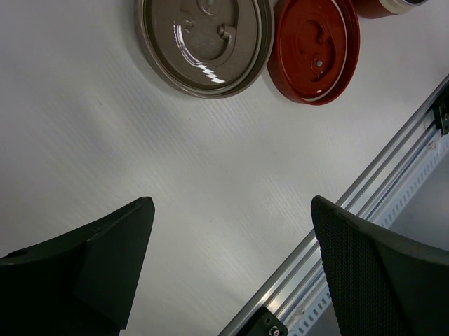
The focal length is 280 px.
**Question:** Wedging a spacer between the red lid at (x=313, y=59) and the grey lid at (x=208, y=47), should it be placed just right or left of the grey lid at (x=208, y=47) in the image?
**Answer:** Right.

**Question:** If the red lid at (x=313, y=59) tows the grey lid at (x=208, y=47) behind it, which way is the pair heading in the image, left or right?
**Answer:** Right.

